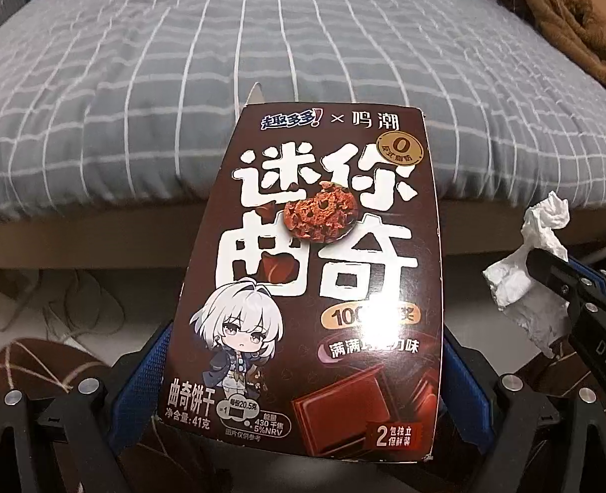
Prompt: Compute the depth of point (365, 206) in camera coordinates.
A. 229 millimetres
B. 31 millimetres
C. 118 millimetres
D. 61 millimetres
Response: C

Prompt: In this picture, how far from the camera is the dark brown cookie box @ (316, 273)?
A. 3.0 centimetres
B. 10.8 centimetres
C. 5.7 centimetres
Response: B

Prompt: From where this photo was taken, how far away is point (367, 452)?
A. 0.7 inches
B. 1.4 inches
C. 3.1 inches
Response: C

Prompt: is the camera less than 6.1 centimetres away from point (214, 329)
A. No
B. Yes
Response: A

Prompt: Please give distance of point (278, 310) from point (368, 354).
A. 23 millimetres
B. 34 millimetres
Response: B

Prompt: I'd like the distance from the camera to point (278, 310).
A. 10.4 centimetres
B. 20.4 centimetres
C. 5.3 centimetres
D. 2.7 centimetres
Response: A

